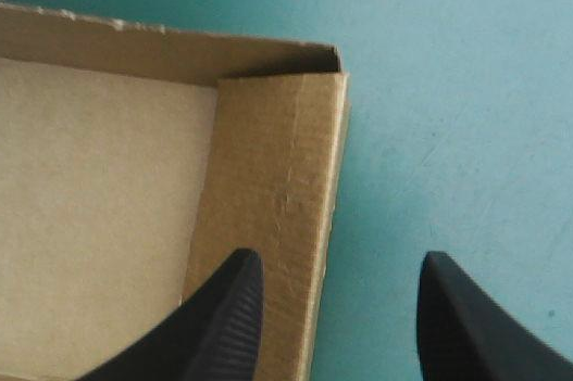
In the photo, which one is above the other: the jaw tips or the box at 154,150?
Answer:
the box at 154,150
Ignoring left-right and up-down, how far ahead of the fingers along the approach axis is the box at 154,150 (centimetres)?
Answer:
17.7 centimetres
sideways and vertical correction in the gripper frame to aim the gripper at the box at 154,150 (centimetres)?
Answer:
left: 10.2 centimetres; down: 3.4 centimetres
